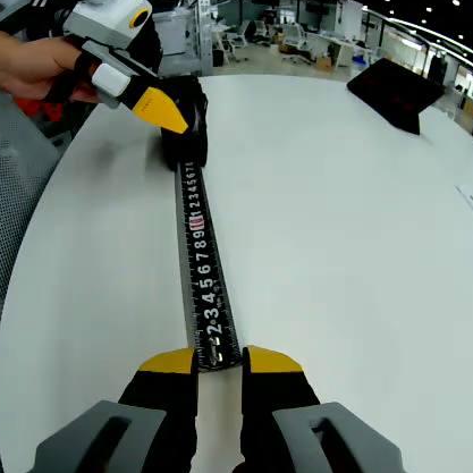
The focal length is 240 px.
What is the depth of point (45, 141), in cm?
27.1
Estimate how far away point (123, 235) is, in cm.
19.2
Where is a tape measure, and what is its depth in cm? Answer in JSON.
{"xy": [203, 280], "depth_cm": 15.2}
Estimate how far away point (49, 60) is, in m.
0.149
